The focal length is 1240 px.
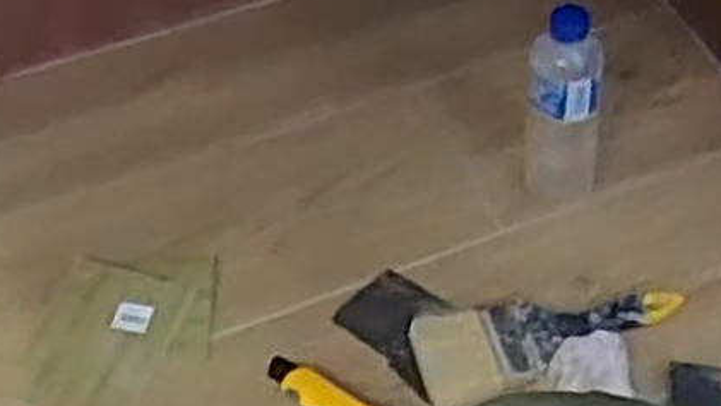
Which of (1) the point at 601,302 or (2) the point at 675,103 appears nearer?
(1) the point at 601,302

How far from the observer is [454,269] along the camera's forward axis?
3.615ft

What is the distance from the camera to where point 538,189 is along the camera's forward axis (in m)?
1.14

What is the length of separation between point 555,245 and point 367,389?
21.9 centimetres

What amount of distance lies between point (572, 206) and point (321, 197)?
0.23 m

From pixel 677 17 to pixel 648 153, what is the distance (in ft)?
0.54

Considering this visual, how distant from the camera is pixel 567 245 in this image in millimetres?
1105

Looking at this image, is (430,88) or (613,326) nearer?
(613,326)

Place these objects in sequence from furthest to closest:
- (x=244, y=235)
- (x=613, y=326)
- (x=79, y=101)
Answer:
1. (x=79, y=101)
2. (x=244, y=235)
3. (x=613, y=326)

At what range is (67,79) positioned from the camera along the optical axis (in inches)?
50.20

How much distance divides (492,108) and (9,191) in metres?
0.48

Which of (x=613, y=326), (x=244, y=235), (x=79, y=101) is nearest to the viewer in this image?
(x=613, y=326)

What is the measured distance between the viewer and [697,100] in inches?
49.18

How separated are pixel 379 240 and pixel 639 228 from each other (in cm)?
23.5

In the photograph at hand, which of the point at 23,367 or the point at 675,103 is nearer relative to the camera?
the point at 23,367

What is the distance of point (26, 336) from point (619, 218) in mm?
530

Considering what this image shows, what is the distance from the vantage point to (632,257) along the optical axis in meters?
1.09

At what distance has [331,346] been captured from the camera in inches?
41.44

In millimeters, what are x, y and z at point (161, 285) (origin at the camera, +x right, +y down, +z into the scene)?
(-175, 72, 1113)

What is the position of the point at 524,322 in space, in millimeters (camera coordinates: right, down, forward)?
(138, 100, 1042)

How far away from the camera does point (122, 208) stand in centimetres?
115.5

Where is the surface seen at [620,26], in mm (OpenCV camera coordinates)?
(273, -185, 1285)

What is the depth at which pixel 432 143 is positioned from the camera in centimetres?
116.8
